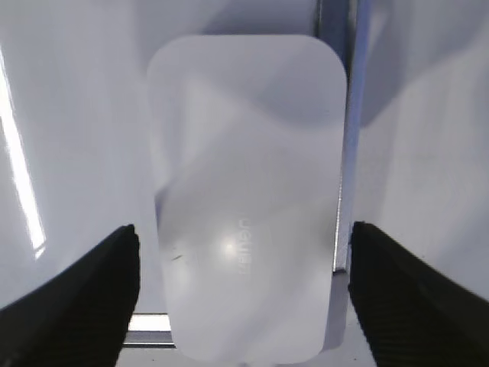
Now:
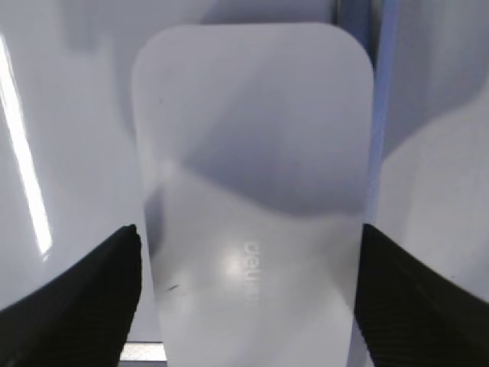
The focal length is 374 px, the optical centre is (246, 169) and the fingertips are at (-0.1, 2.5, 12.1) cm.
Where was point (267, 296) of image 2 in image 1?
[258, 267]
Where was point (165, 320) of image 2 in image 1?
[170, 288]
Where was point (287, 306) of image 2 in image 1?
[274, 278]
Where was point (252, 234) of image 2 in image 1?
[244, 213]
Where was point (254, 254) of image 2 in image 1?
[247, 228]
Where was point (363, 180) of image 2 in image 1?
[337, 173]
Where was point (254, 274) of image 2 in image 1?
[247, 246]
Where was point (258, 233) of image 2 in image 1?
[250, 212]
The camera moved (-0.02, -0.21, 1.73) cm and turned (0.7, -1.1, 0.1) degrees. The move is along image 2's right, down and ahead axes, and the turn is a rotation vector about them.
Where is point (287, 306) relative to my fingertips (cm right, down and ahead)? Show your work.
Match in image 1: (274, 278)
Lens distortion: small
Corrected for the turn = (274, 278) rotated by (-0.7, 1.1, -0.1) degrees = (282, 283)
Disparity in y = 283 - 306 = -23 px
Pixels from centre = 283 - 169 = 114 px
Depth = (focal length × move down - pixels from centre × move ahead) / disparity = (374 × (-0.21) - 114 × 1.73) / (-23) = (-78.54 - 197.22) / (-23) = -275.76 / (-23) = 12.0 cm
Right of the camera = (x - centre x) × depth / focal length = (287 - 246) × 12.0 / 374 = 1.3 cm
Down from the camera = (y - centre y) × depth / focal length = (306 - 169) × 12.0 / 374 = 4.4 cm
From the fingertips = (right, down, depth) - fingertips = (1.3, 4.4, 12.0) - (-0.1, 2.5, 12.1) = (1.4, 1.9, -0.1) cm
Between the fingers? maybe
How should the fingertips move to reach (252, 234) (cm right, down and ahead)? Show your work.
Match in image 1: (244, 213)
Lens distortion: small
Corrected for the turn = (244, 213) rotated by (-0.7, 1.1, -0.1) degrees = (251, 218)
Disparity in y = 218 - 234 = -16 px
Pixels from centre = 218 - 169 = 49 px
Depth = (focal length × move down - pixels from centre × move ahead) / disparity = (374 × (-0.21) - 49 × 1.73) / (-16) = (-78.54 - 84.77) / (-16) = -163.31 / (-16) = 10.2 cm
Right of the camera = (x - centre x) × depth / focal length = (252 - 246) × 10.2 / 374 = 0.2 cm
Down from the camera = (y - centre y) × depth / focal length = (234 - 169) × 10.2 / 374 = 1.8 cm
From the fingertips = (right, down, depth) - fingertips = (0.2, 1.8, 10.2) - (-0.1, 2.5, 12.1) = (0.3, -0.7, -1.9) cm
Between the fingers? maybe
